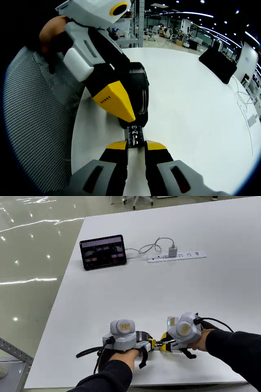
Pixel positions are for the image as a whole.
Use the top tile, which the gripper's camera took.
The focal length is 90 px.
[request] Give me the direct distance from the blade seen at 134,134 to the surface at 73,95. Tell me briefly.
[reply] About 7.0 in, straight-line.
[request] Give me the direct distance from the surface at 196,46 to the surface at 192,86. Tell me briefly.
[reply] About 203.5 in, straight-line.
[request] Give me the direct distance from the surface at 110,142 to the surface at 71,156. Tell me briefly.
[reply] About 3.2 in, straight-line.
